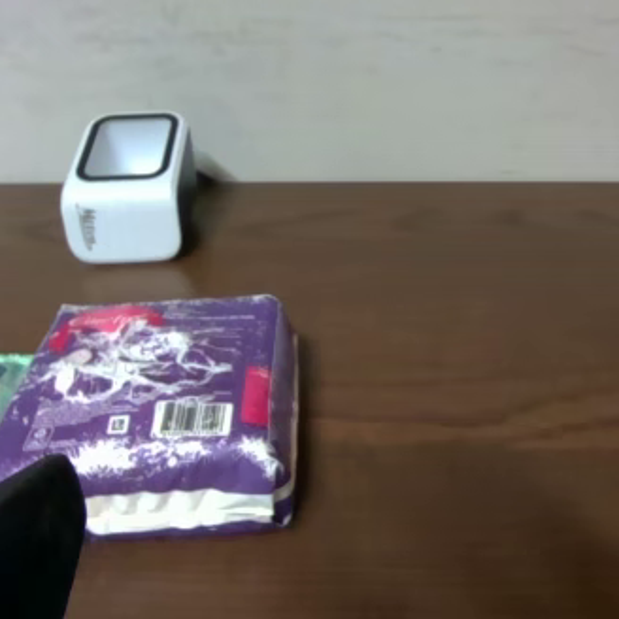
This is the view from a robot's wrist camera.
Prompt: From the camera's view, is it false that the barcode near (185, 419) is to the left of the gripper?
Response: No.

Prompt: Suppose a sheet of paper hides the photo's left half. Would most of the barcode be hidden?
Response: Yes.

